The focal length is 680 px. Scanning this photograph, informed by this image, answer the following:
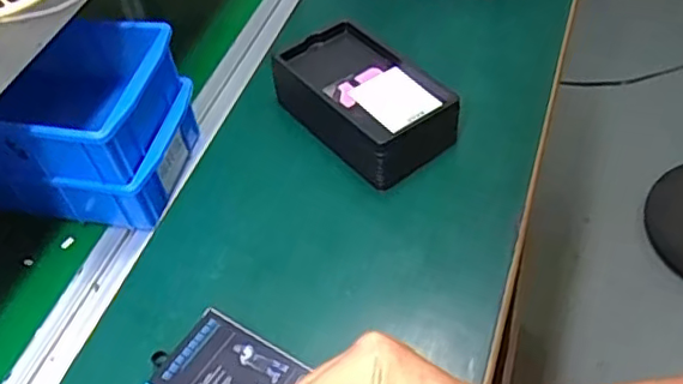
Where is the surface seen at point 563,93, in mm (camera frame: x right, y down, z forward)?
(356, -158, 1087)

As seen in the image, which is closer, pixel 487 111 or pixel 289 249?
pixel 289 249

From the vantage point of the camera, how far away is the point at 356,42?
648 mm

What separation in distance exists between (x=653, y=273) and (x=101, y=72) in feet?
3.868

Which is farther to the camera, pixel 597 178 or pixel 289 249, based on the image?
pixel 597 178

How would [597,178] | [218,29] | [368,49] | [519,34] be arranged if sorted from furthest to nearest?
[597,178] → [218,29] → [519,34] → [368,49]

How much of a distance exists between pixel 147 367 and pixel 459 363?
0.735 feet

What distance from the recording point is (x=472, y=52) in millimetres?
687

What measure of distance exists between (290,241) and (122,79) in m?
0.201

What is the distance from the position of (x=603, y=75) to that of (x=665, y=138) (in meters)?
1.358

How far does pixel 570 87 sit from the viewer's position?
1.074 m

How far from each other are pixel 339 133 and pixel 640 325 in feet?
3.355

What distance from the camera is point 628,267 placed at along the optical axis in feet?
4.488

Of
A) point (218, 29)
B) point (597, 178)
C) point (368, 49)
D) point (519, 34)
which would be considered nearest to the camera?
point (368, 49)

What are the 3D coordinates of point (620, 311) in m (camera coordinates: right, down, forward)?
(0.555, 0.237, 1.351)

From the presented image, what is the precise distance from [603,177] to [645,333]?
335 millimetres

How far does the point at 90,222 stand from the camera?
0.591m

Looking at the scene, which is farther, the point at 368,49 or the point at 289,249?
the point at 368,49

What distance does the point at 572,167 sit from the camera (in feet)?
4.115

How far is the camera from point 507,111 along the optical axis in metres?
0.668

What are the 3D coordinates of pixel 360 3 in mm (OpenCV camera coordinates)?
(21, -217, 780)

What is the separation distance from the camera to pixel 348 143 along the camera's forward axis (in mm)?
586

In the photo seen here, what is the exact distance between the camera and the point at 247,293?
0.539m
